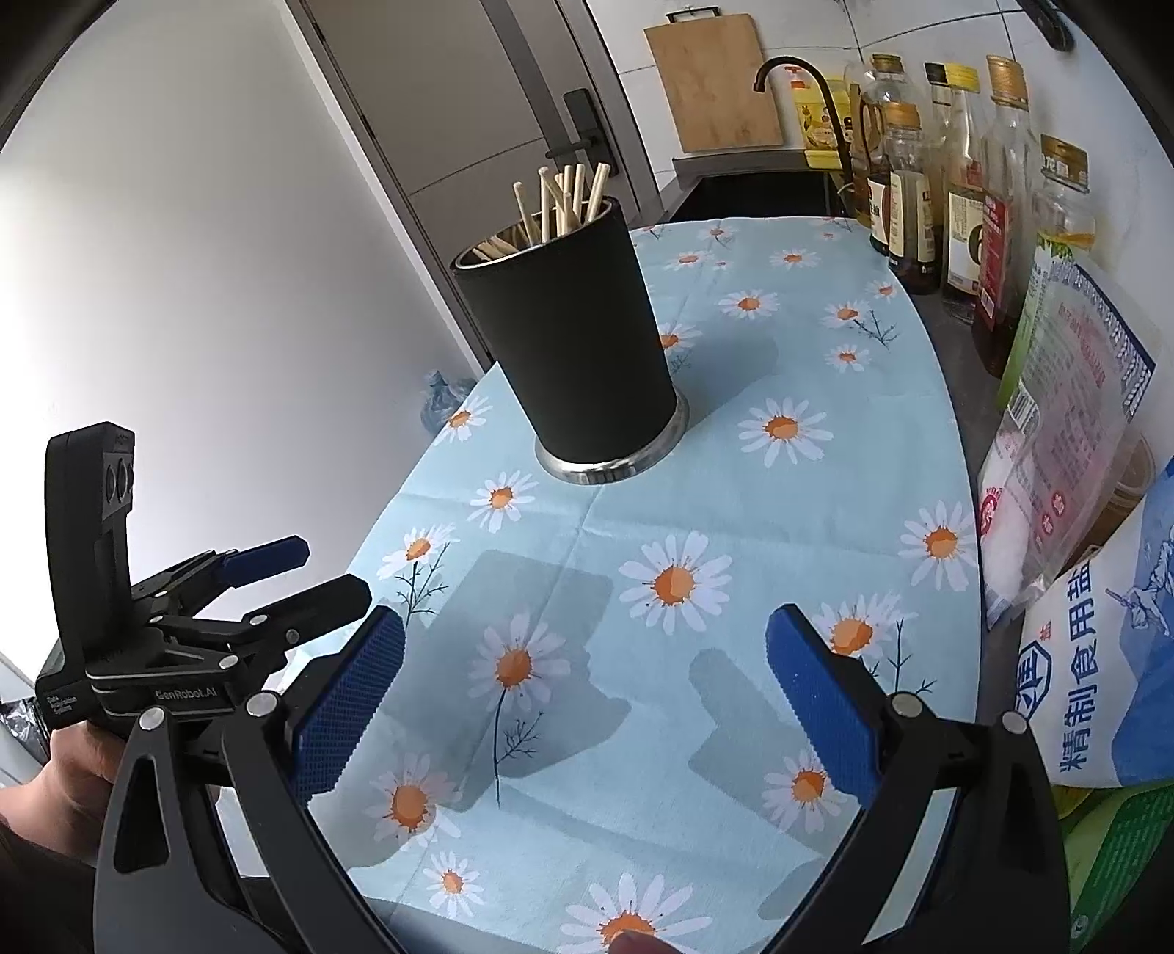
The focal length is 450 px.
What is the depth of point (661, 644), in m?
0.219
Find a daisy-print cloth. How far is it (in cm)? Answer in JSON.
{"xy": [732, 513], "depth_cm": 25.6}
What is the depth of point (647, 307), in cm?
26.1
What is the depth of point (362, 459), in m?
1.456
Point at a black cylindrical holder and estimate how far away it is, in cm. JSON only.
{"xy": [569, 346], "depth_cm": 24.2}
